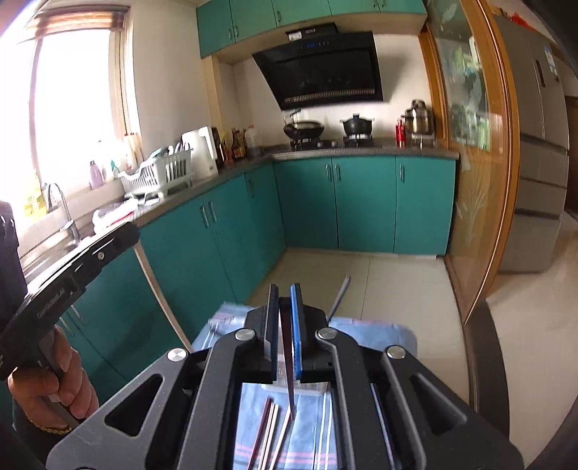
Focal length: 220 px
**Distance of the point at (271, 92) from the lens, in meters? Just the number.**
1.716

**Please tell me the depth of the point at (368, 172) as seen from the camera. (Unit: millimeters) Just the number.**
1300

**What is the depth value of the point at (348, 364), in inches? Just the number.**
2.2

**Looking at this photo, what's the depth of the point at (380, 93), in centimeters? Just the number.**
134.6

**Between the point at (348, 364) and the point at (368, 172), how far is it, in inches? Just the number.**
55.4

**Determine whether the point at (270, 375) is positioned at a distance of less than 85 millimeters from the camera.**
Yep

